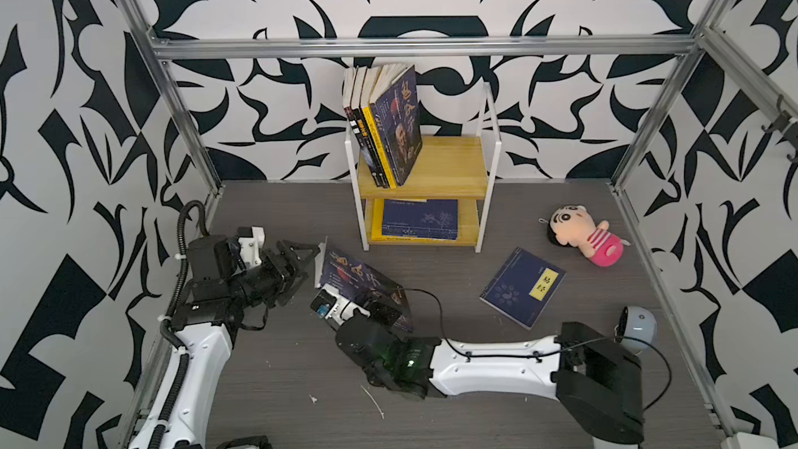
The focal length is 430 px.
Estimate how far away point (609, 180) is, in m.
1.295
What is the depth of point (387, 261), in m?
1.078
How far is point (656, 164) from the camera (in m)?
1.127
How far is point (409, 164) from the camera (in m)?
0.960
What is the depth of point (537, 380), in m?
0.486
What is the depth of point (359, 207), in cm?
95.2
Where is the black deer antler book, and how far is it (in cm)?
(379, 171), 89.9 cm
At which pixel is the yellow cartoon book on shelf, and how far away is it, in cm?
(378, 233), 105.7 cm
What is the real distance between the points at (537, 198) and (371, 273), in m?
0.620
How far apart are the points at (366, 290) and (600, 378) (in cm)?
41.7
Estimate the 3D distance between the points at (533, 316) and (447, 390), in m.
0.448
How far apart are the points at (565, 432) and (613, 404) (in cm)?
41.6
